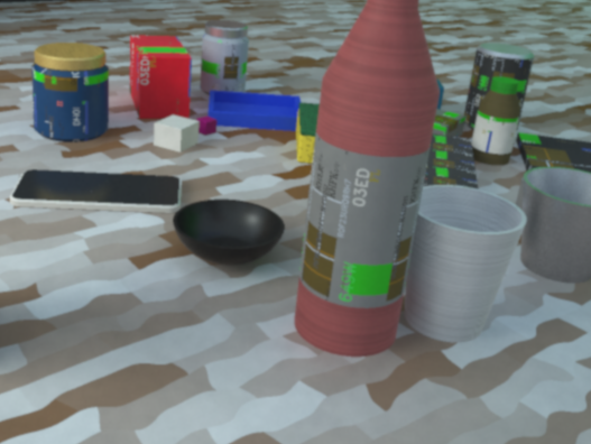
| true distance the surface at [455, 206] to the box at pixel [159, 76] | 482 mm |
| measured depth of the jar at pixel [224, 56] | 1046 mm |
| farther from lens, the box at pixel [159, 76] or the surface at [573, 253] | the box at pixel [159, 76] |
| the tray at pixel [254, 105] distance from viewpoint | 1046 mm |
